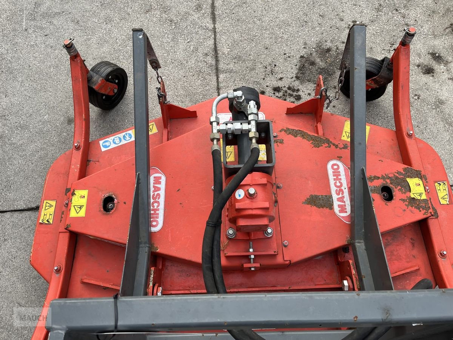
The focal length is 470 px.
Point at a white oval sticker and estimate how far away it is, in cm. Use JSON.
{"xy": [156, 198], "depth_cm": 175.9}
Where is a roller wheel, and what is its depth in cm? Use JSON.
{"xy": [110, 77], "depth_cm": 232.6}
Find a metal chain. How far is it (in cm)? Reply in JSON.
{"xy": [338, 88], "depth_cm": 208.8}
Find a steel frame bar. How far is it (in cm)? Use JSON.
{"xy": [141, 168], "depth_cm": 170.2}
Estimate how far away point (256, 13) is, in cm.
278.7
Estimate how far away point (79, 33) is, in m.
2.766
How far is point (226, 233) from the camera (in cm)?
166.3
